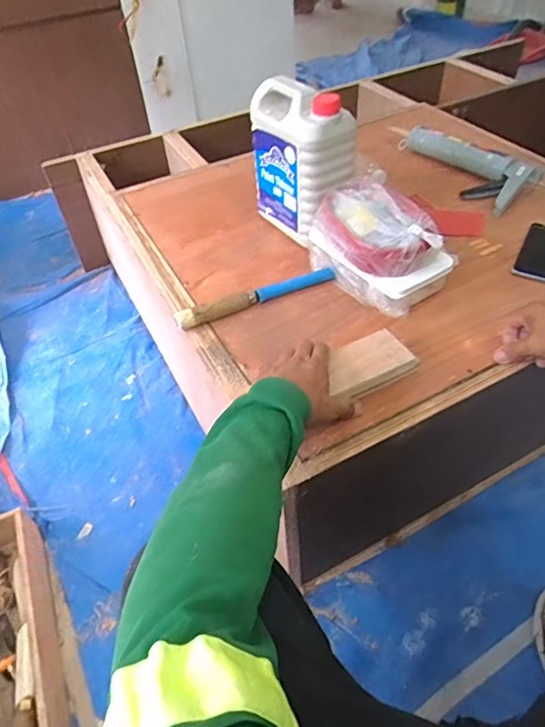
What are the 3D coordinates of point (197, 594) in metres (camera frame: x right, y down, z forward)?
(-0.044, 0.137, 0.299)

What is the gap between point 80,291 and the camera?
1372 millimetres

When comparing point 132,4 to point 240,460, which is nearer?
point 240,460

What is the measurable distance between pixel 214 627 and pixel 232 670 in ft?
0.110

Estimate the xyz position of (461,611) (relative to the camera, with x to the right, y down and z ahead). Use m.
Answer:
(0.291, 0.382, 0.778)

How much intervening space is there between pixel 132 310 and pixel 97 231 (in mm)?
244

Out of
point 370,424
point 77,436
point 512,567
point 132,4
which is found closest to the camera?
point 370,424

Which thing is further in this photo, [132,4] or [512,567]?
[132,4]

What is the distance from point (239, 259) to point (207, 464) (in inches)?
20.52

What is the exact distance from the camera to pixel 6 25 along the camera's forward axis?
4.734 feet

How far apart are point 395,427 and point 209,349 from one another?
0.285 meters

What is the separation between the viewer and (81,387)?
1144mm

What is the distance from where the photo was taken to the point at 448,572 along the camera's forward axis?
0.820 m

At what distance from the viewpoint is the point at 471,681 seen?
0.710 m

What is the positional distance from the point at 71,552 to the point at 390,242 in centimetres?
73.4

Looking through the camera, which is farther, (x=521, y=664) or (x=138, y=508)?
(x=138, y=508)

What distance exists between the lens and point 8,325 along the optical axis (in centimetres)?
126.0

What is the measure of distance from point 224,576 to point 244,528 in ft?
0.145

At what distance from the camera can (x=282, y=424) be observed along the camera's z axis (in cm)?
46.8

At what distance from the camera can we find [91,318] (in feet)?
4.270

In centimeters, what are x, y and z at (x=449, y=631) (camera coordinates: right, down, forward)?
(26.5, 40.2, 75.9)

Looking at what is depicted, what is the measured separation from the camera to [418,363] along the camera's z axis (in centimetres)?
65.9

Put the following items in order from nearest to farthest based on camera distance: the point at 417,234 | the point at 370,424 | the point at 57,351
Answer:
the point at 370,424 → the point at 417,234 → the point at 57,351
